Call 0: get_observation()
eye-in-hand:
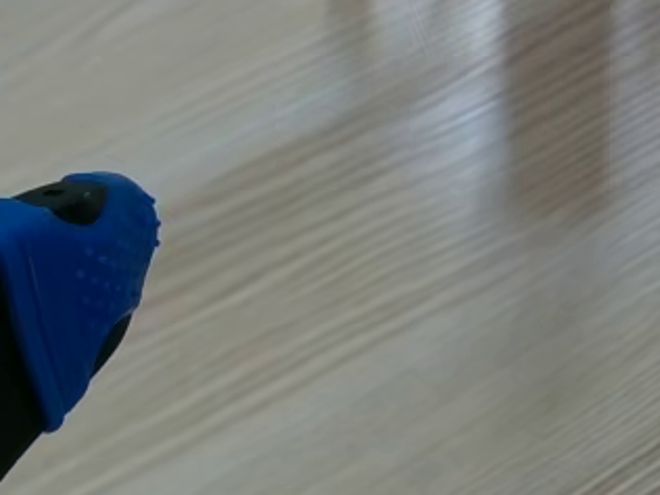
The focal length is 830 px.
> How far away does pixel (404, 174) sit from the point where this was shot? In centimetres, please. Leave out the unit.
29
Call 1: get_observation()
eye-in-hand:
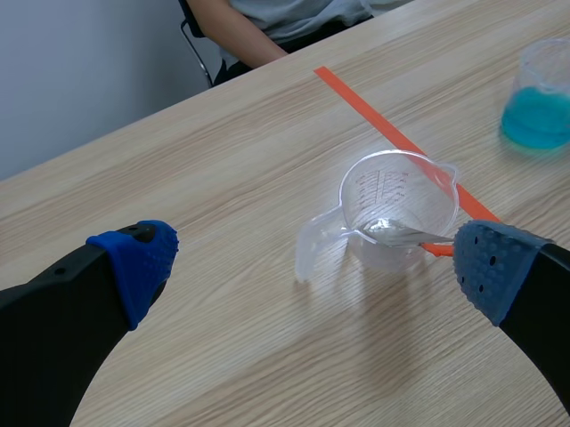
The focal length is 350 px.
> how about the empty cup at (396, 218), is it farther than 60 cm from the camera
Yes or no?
no
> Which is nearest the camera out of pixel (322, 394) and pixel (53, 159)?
pixel (322, 394)
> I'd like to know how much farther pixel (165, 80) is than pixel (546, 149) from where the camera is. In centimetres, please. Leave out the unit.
57
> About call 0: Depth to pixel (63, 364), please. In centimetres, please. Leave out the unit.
10
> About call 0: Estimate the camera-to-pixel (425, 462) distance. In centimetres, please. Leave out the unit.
26
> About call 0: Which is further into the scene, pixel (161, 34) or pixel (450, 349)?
pixel (161, 34)
